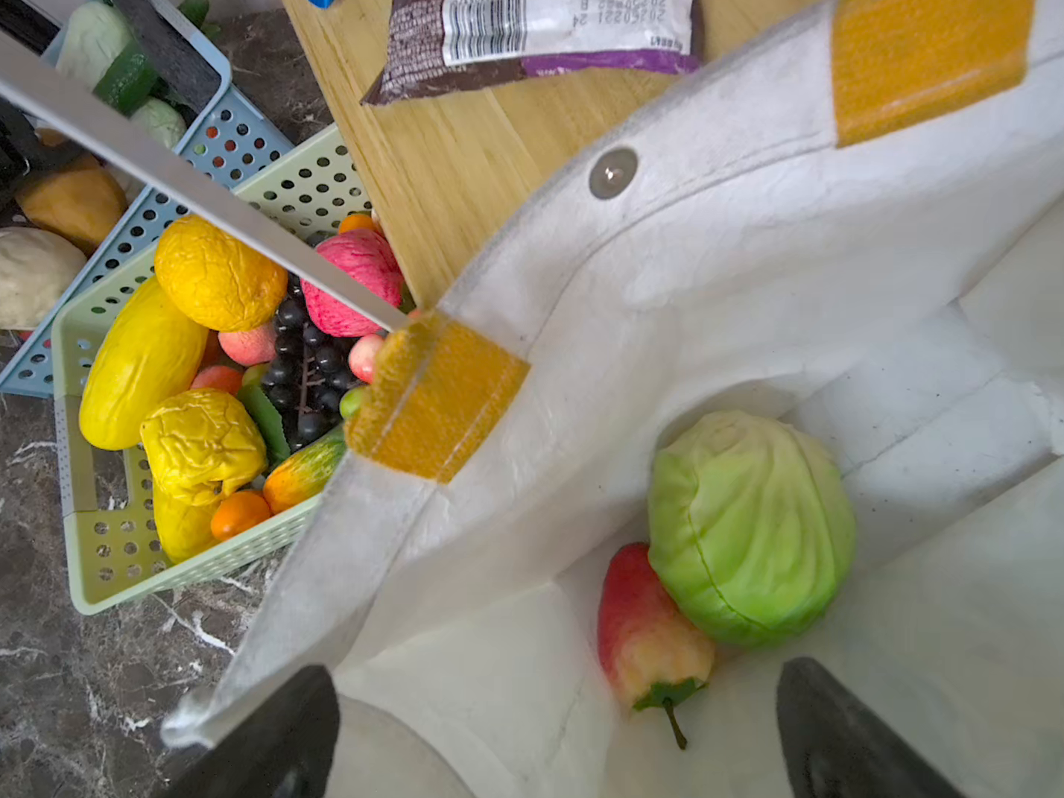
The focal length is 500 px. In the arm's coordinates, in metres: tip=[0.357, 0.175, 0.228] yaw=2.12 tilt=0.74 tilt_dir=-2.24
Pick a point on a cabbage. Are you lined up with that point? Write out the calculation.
Cabbage: at (750, 511)
Going straight down, the gripper lands at: (653, 582)
Gap right in the picture: about 0.045 m
Gap up in the picture: about 0.032 m
Picture right, in the arm's axes = (cos(yaw), sin(yaw)) = (cos(2.12), sin(2.12)) = (-0.522, 0.853)
Picture up, in the arm's axes = (-sin(yaw), cos(yaw)) = (-0.853, -0.522)
Move = gap right * picture right + gap up * picture up = 0.045 * (-0.522, 0.853) + 0.032 * (-0.853, -0.522) = (-0.051, 0.022) m
Target = tip + move = (0.357, 0.175) + (-0.051, 0.022) = (0.306, 0.197) m
Distance to move = sqrt((-0.051)^2 + 0.022^2) = 0.056 m
Lined up (within 0.02 m)? 0.056 >= 0.02, so no
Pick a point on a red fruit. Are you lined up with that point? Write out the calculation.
Red fruit: at (656, 654)
Going straight down, the gripper lands at: (653, 582)
Gap right in the picture: about 0.002 m
Gap up in the picture: about -0.029 m
Picture right, in the arm's axes = (cos(yaw), sin(yaw)) = (cos(2.12), sin(2.12)) = (-0.522, 0.853)
Picture up, in the arm's axes = (-sin(yaw), cos(yaw)) = (-0.853, -0.522)
Move = gap right * picture right + gap up * picture up = 0.002 * (-0.522, 0.853) + (-0.029) * (-0.853, -0.522) = (0.024, 0.017) m
Target = tip + move = (0.357, 0.175) + (0.024, 0.017) = (0.381, 0.192) m
Distance to move = sqrt(0.024^2 + 0.017^2) = 0.029 m
Lined up (within 0.02 m)? 0.029 >= 0.02, so no
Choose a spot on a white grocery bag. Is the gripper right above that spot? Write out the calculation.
White grocery bag: at (895, 167)
Going straight down, the gripper lands at: (653, 582)
Gap right in the picture: about 0.082 m
Gap up in the picture: about 0.114 m
Picture right, in the arm's axes = (cos(yaw), sin(yaw)) = (cos(2.12), sin(2.12)) = (-0.522, 0.853)
Picture up, in the arm's axes = (-sin(yaw), cos(yaw)) = (-0.853, -0.522)
Move = gap right * picture right + gap up * picture up = 0.082 * (-0.522, 0.853) + 0.114 * (-0.853, -0.522) = (-0.140, 0.010) m
Target = tip + move = (0.357, 0.175) + (-0.140, 0.010) = (0.217, 0.185) m
Distance to move = sqrt((-0.140)^2 + 0.010^2) = 0.140 m
Lined up (within 0.02 m)? 0.140 >= 0.02, so no
